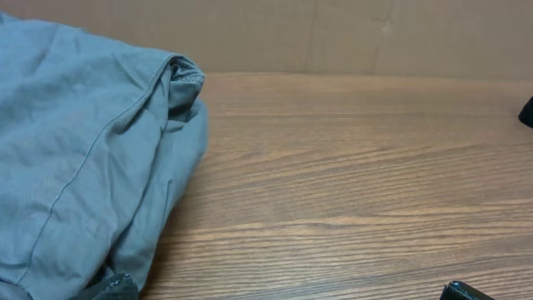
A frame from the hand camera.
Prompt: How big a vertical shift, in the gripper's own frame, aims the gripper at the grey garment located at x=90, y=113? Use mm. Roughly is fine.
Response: Up: 20mm.

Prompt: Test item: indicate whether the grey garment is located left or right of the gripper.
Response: Left.

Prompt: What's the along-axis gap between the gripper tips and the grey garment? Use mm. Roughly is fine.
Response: 133mm.

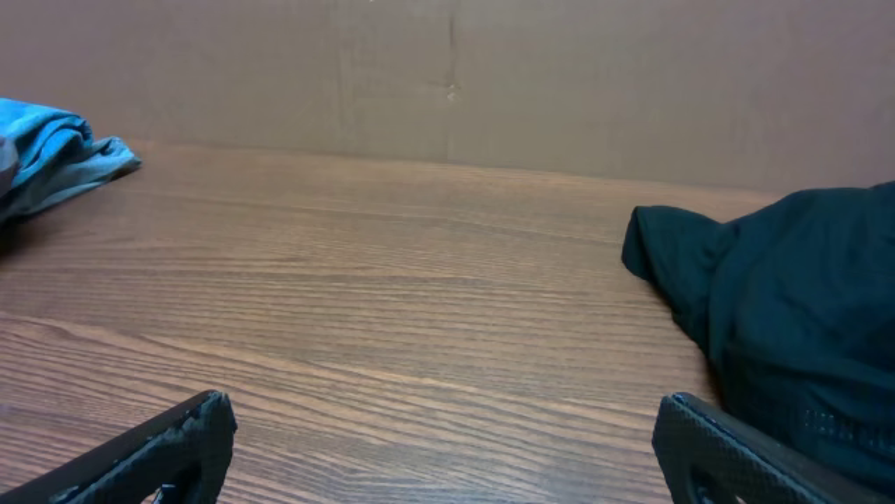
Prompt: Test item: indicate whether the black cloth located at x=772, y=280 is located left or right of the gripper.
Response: Right.

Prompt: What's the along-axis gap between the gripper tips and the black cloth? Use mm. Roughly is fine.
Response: 207mm.

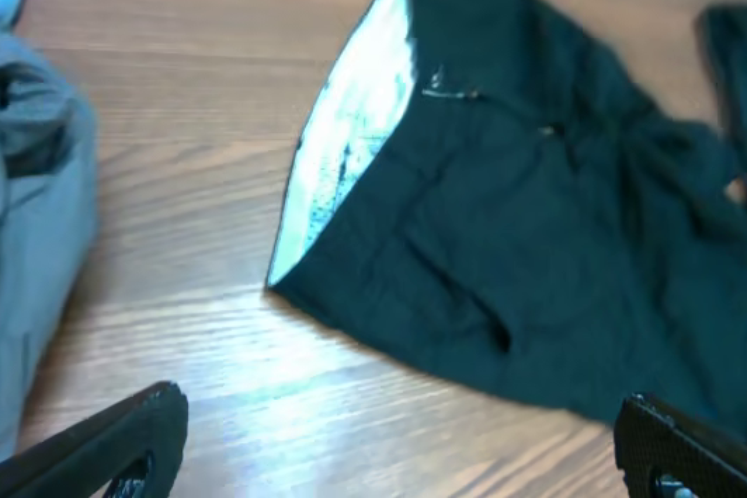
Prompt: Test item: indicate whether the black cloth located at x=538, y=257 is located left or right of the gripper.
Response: Right.

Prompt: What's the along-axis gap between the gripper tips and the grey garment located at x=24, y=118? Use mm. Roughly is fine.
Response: 130mm.

